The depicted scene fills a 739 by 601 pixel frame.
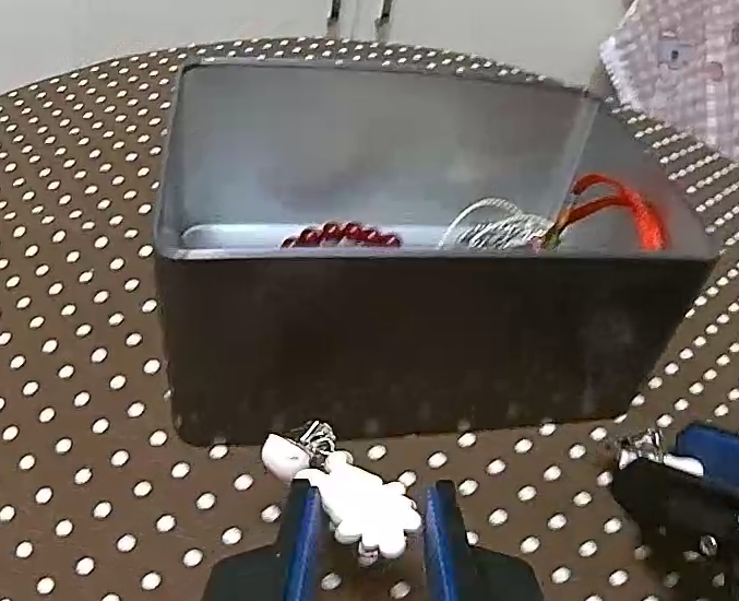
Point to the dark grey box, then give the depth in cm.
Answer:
(425, 338), 15.7 cm

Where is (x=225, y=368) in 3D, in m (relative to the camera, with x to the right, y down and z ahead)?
(-0.033, 0.016, 0.154)

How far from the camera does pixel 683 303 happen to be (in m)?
0.17

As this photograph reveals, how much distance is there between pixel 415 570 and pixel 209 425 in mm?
64

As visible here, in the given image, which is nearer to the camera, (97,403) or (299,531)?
(299,531)

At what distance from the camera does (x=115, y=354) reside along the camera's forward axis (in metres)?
0.19

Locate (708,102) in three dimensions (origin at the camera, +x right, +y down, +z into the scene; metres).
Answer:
(0.467, -0.279, 0.828)

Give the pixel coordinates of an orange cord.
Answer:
[621,201]

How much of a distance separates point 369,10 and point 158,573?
83.3 cm

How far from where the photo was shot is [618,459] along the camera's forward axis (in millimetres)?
189

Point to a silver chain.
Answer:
(496, 231)

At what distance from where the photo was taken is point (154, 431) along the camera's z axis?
17.5 cm

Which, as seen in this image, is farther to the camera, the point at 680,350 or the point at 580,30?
the point at 580,30

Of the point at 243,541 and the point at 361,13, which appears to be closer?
the point at 243,541

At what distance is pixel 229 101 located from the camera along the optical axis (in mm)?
202

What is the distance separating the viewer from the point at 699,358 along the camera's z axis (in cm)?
22.7

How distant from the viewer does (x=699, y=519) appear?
0.477ft

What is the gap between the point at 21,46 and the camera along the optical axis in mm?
748

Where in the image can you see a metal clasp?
[319, 439]

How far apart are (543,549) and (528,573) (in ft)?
0.26
